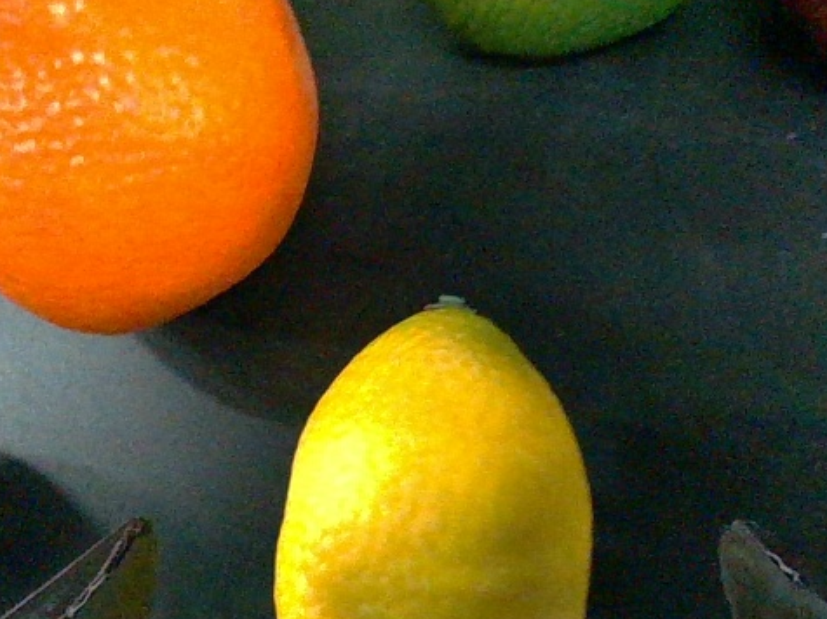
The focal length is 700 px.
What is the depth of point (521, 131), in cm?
16.6
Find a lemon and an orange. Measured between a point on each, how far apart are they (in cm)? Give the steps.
Lemon: pixel (436, 534), depth: about 9.9 cm
Orange: pixel (94, 131), depth: about 10.2 cm
Difference in the image plane: about 7.8 cm
Depth difference = 10.2 - 9.9 = 0.3 cm
Distance = sqrt(difference in the image plane^2 + depth difference^2) = sqrt(7.8^2 + 0.3^2) = 7.8 cm
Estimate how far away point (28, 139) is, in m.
0.101
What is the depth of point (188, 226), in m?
0.114
